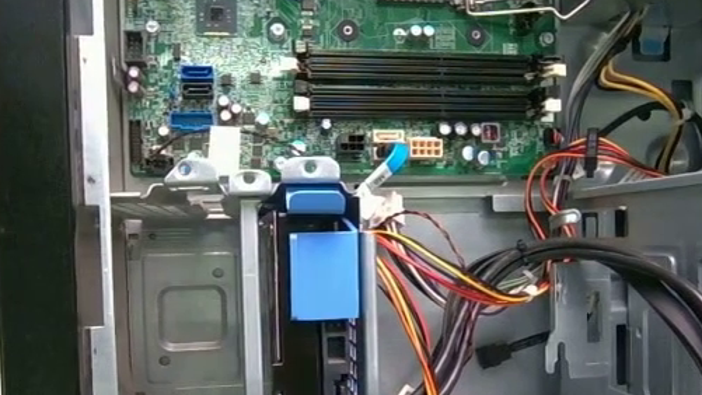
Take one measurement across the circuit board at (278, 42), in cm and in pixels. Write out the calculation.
Actual span ≈ 24.5 cm
Opposite edges: (125, 42), (554, 42)
Apparent span = 554 − 125 = 429 px
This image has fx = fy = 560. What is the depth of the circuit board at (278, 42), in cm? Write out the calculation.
Distance from the camera = focal length × actual span / apparent span = 560 × 24.5 / 429 = 32.0 cm
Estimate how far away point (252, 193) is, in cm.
16.4
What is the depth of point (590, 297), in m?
0.288
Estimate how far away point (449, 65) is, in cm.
31.3
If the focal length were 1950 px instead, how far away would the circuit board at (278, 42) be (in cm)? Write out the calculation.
Distance from the camera = focal length × actual span / apparent span = 1950 × 24.5 / 429 = 111.4 cm
